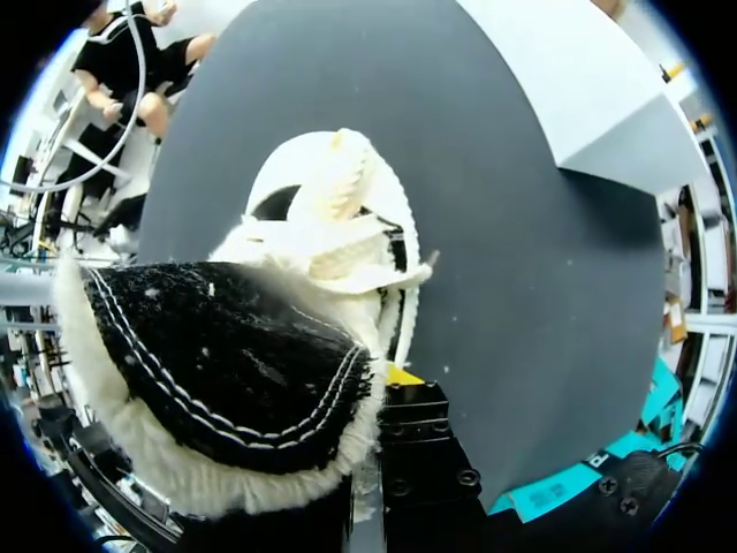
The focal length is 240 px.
[INFO] viewer distance to pixel [454, 230] (metres): 0.156
[INFO] depth of pixel [450, 182] (metres): 0.158
[INFO] viewer distance to pixel [241, 89] (metres): 0.168
[INFO] pixel [432, 209] range from camera (metres): 0.157
[INFO] depth to pixel [468, 154] (metres): 0.160
